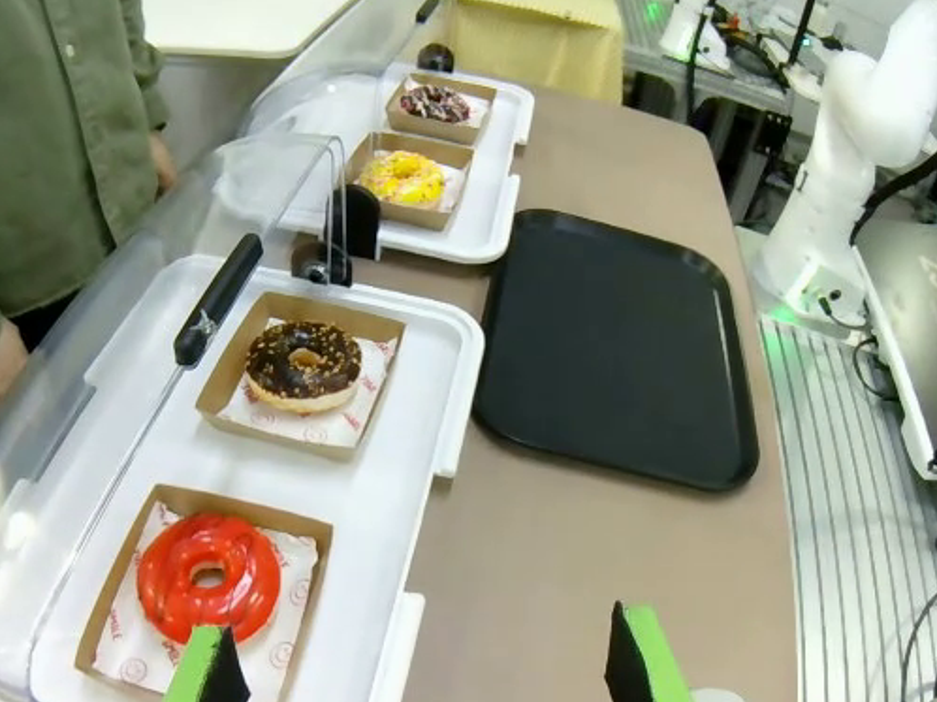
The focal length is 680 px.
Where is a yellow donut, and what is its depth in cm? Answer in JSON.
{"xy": [407, 179], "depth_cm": 71.4}
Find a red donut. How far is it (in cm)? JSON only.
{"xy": [224, 542], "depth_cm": 42.4}
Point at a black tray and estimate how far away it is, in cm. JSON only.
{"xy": [612, 367], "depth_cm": 60.2}
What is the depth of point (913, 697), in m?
0.534
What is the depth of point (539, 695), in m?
0.414
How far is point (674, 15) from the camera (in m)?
1.567
